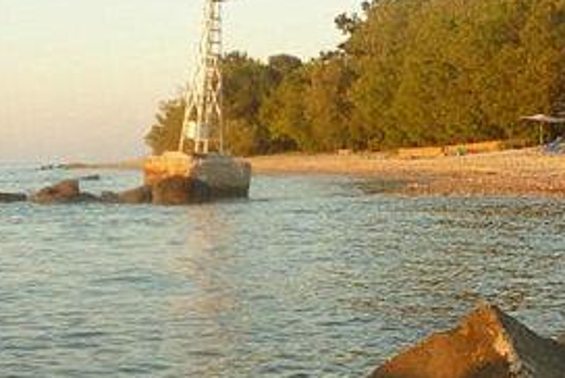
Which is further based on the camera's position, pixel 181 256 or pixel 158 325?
pixel 181 256

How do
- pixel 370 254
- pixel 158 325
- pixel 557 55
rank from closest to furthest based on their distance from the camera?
1. pixel 158 325
2. pixel 370 254
3. pixel 557 55

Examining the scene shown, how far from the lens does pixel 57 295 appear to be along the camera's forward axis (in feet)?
68.2

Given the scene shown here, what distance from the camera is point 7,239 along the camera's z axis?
3542 cm

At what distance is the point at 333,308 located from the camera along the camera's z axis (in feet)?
58.8

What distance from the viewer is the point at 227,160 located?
195 ft

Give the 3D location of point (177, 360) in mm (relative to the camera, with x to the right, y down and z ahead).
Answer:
(-1331, 2178, 13862)

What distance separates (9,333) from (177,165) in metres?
45.1

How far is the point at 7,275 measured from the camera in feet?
81.3

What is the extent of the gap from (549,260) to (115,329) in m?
10.5

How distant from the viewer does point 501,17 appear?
3105 inches

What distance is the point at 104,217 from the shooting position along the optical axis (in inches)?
1863

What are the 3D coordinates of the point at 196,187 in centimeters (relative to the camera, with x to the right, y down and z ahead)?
(-447, -4, 5704)

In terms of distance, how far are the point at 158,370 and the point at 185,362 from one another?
1.86 ft

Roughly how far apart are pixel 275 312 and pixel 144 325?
86.6 inches

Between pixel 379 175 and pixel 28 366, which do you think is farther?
pixel 379 175

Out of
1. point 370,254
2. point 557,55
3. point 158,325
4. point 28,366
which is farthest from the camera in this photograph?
point 557,55

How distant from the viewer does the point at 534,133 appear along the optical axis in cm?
7632

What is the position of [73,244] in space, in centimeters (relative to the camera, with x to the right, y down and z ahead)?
(-636, 169, 3353)

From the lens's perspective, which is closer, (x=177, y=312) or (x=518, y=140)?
(x=177, y=312)

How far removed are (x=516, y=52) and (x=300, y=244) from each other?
46.6m

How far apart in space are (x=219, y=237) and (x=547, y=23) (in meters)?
46.0

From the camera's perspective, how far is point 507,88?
74831 millimetres
